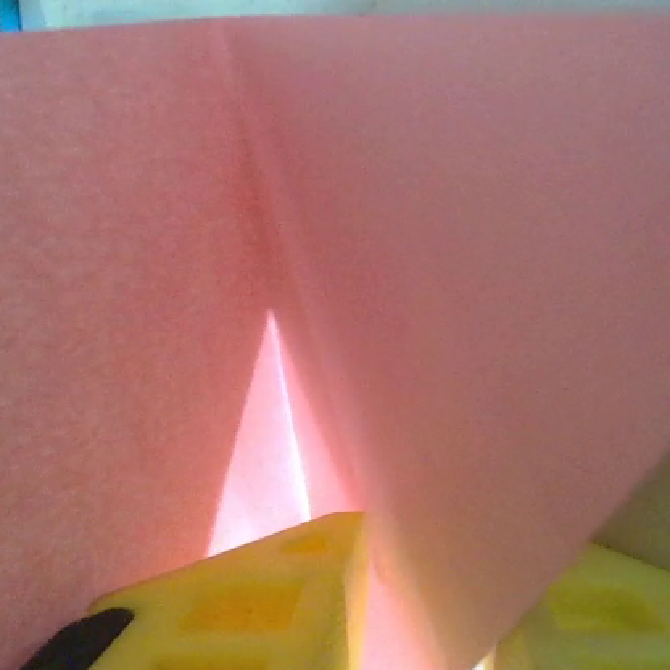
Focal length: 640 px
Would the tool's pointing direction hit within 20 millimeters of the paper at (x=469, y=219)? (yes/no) no
